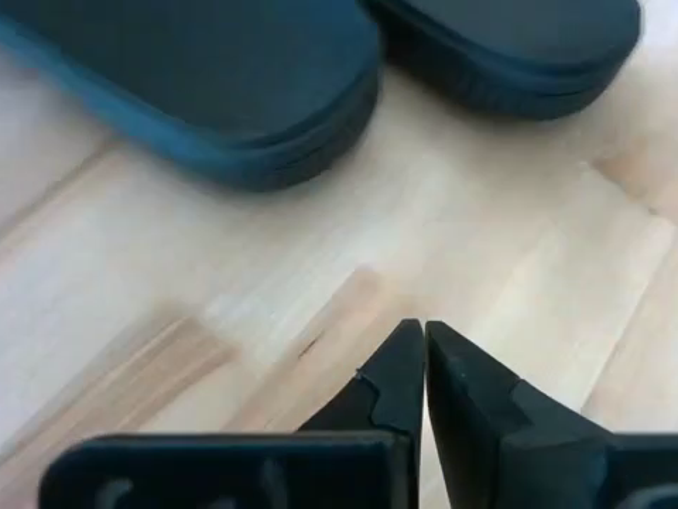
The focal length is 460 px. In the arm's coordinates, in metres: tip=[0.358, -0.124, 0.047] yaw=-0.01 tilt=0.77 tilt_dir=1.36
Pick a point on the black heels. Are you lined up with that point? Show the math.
Black heels: pixel (250, 85)
Spot straight below the gripper: (388, 368)
Error right in the picture ≈ -0.050 m
Error up in the picture ≈ 0.081 m
Picture right, in the arm's axes = (cos(yaw), sin(yaw)) = (cos(-0.01), sin(-0.01)) = (1.000, -0.010)
Picture up, in the arm's axes = (-sin(yaw), cos(yaw)) = (0.010, 1.000)
Move = error right · picture right + error up · picture up = -0.050 · (1.000, -0.010) + 0.081 · (0.010, 1.000) = (-0.049, 0.082) m
Goal = tip + move = (0.358, -0.124) + (-0.049, 0.082) = (0.309, -0.042) m
Distance to move = √((-0.049)² + 0.082²) = 0.096 m
Lined up (within 0.02 m)? 0.096 ≥ 0.02, so no
